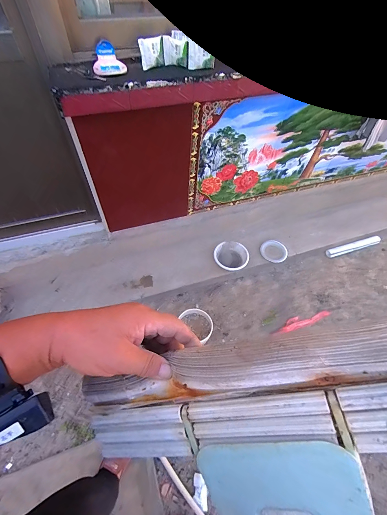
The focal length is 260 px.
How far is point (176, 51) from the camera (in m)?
0.726
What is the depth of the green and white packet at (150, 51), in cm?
72.5
